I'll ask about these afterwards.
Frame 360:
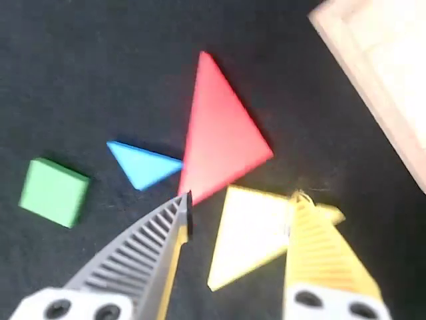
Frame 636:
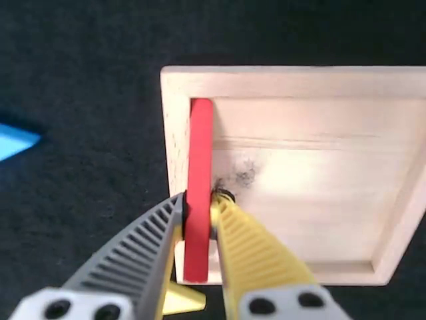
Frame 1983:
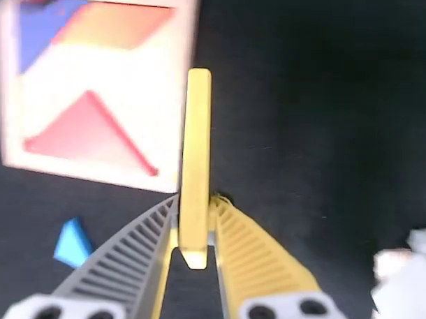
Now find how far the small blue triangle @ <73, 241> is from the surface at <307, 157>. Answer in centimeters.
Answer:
Roughly 19.3 cm.
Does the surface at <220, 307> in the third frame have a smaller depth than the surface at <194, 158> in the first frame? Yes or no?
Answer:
No.
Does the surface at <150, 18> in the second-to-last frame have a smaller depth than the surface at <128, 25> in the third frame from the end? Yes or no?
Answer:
Yes.
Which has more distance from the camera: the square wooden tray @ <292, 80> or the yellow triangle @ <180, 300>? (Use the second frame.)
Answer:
The yellow triangle.
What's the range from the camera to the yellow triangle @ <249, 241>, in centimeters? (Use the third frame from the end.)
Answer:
Roughly 19.4 cm.
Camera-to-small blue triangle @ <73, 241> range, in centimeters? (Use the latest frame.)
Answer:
Roughly 25.4 cm.
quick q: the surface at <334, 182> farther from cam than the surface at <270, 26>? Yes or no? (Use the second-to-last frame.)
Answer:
Yes.
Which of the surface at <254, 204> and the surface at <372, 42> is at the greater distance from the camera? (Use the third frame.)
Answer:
The surface at <254, 204>.
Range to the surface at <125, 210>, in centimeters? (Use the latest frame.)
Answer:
Roughly 23.7 cm.
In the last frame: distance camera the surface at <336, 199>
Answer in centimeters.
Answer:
Roughly 19.8 cm.
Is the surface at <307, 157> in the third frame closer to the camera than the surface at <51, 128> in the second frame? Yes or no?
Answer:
No.
